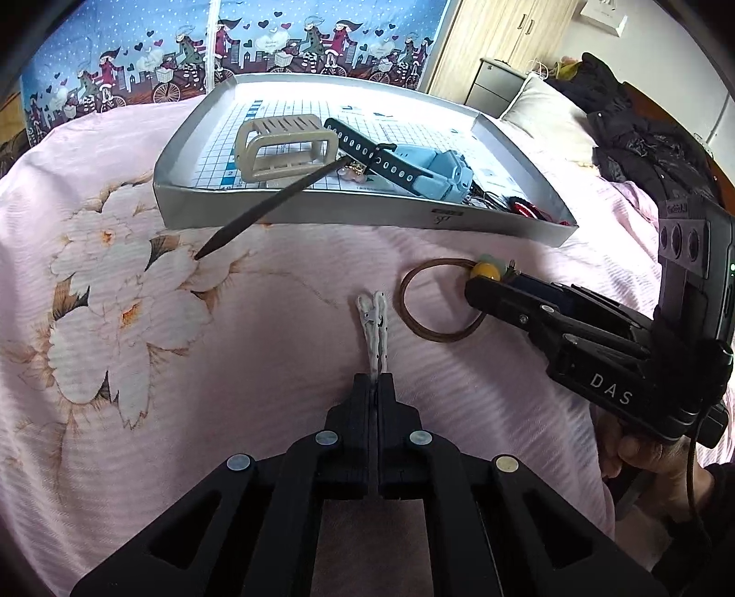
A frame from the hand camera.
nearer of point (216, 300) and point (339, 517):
point (339, 517)
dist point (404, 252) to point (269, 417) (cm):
12
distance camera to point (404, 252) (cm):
17
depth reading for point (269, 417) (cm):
10
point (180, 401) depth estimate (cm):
9
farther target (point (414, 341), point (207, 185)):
point (207, 185)
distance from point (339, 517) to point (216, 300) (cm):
11
